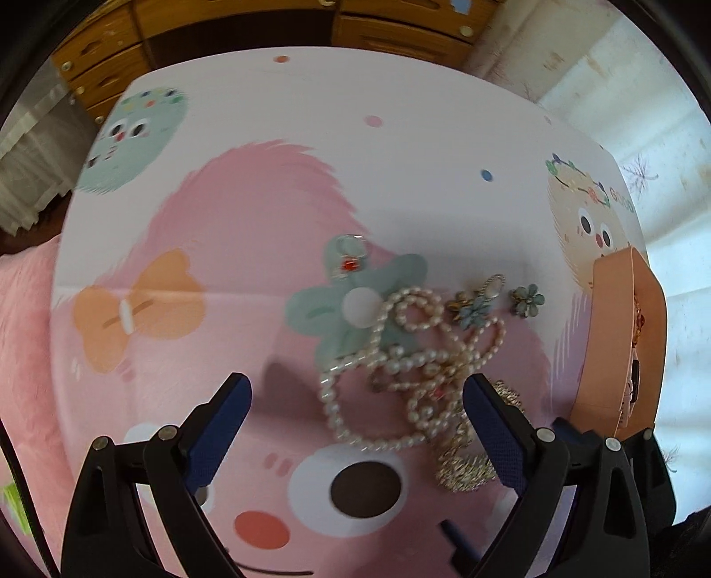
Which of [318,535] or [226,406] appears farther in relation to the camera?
[318,535]

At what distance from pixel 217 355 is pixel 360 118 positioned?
0.177m

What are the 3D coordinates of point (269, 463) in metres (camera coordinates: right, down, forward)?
(-0.045, 0.087, 0.123)

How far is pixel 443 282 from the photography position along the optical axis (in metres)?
0.151

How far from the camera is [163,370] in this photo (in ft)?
0.396

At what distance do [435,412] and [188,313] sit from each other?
144mm

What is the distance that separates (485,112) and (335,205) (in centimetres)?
18.2

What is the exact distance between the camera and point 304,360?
0.439 feet

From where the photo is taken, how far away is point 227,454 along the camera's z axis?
0.393ft

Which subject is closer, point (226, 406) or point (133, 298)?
point (226, 406)

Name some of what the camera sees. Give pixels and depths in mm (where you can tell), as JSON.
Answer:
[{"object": "tangled pearl necklace", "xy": [400, 356]}, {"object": "cartoon-printed table", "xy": [267, 134], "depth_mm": 149}]

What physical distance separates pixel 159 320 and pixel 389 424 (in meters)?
0.139

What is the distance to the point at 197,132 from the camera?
142 millimetres

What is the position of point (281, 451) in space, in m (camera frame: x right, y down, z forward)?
(-0.038, 0.079, 0.125)

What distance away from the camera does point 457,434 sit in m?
0.138

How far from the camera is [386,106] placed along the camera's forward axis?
0.167 m

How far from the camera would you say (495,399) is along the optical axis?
86 millimetres

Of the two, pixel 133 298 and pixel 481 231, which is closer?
pixel 133 298
